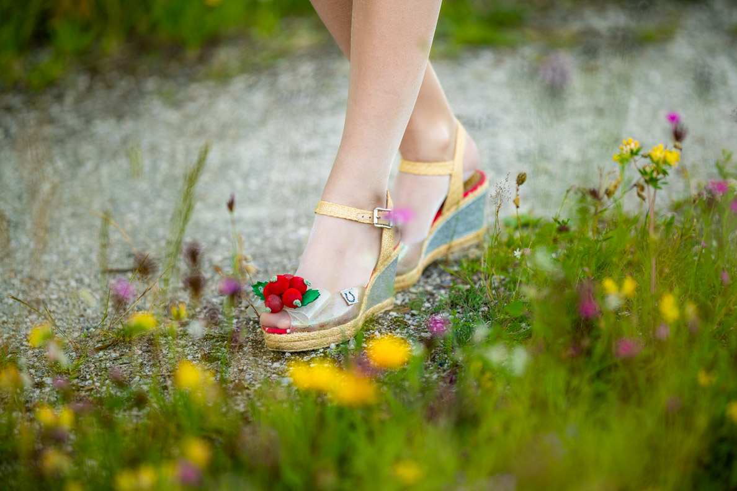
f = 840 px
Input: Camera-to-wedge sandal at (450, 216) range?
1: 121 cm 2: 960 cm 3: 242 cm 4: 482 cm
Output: 1
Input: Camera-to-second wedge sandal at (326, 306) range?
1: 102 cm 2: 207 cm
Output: 1
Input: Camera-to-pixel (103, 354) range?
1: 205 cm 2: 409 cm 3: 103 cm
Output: 3
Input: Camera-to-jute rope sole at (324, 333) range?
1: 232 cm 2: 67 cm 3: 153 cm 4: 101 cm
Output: 4
